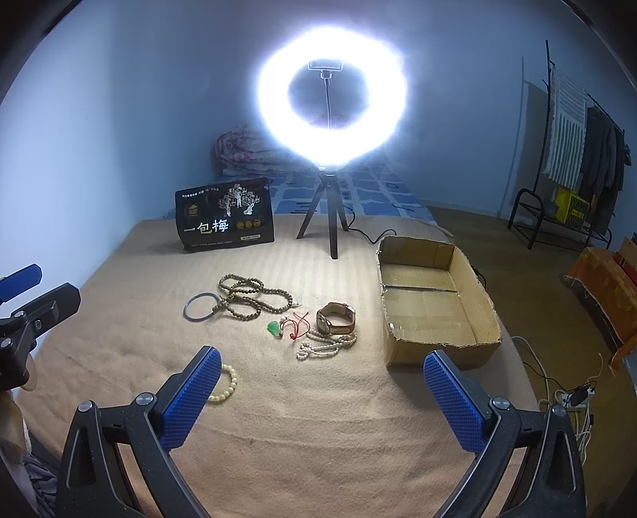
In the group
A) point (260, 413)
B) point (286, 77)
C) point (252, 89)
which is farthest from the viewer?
point (252, 89)

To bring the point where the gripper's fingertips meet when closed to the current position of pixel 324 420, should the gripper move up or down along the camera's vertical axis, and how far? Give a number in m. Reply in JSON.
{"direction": "down", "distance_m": 0.132}

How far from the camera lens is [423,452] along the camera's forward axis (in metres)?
0.210

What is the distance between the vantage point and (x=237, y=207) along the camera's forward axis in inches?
21.03

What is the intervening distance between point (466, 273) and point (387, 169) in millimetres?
1163

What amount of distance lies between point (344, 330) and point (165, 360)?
0.917ft

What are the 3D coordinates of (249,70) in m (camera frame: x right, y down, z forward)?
(-0.464, -1.354, 1.137)

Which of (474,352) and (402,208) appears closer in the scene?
(474,352)

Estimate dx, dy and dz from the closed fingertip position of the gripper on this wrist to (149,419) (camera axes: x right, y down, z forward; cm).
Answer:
(-5.6, 0.9, -7.5)

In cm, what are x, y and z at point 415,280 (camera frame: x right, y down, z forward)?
(18.4, 0.8, 45.0)

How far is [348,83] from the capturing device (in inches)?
13.90

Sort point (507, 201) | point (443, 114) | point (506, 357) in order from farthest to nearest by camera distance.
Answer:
point (507, 201) → point (443, 114) → point (506, 357)

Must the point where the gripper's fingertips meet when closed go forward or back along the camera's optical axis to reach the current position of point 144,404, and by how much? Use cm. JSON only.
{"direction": "back", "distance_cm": 7.0}

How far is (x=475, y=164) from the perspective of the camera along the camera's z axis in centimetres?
152.6

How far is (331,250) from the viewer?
541mm

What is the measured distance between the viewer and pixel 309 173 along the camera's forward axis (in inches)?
46.84

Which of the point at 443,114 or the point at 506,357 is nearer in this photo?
the point at 506,357

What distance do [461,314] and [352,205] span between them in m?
0.560

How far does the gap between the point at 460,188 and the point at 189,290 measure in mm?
2015

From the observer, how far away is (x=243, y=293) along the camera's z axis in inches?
17.05

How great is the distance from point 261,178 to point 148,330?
0.400 metres

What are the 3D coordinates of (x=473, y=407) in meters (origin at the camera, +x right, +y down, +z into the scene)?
(0.052, 0.044, 0.062)

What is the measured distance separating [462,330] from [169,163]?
1.108m

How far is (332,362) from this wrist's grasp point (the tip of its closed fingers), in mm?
208

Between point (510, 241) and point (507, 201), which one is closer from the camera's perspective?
point (510, 241)

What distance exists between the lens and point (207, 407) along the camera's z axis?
25.4 centimetres

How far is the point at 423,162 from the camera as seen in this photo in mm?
1601
